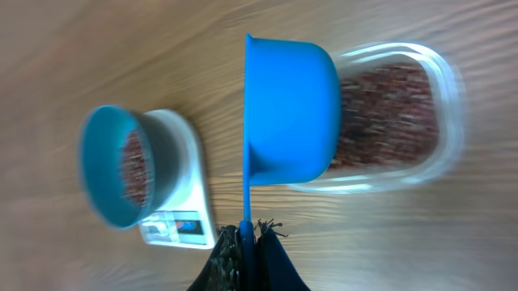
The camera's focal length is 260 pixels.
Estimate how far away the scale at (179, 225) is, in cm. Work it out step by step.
Real size: about 20.9 cm
Edge pixels: (177, 246), (182, 117)
Size in the image = sqrt((182 - 177)^2 + (246 - 117)^2) = 129 px
Distance = focal length * real size / size in the image = 260 * 20.9 / 129 = 42.1 cm
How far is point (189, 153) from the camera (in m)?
0.38
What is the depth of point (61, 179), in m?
0.64
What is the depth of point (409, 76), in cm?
22.3
